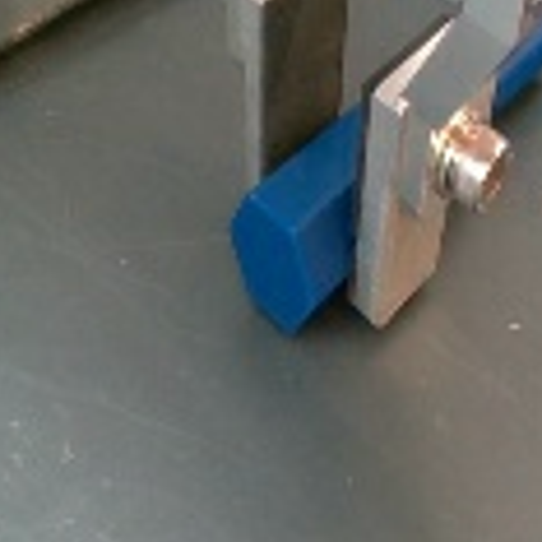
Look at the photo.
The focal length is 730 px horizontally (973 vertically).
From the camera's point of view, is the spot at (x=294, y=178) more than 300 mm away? No.
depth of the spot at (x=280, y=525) 12.1 cm.
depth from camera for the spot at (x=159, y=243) 15.9 cm.
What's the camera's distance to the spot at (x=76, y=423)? 13.3 cm.
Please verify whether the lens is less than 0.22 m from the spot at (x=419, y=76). Yes.
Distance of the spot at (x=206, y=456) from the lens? 12.9 cm.
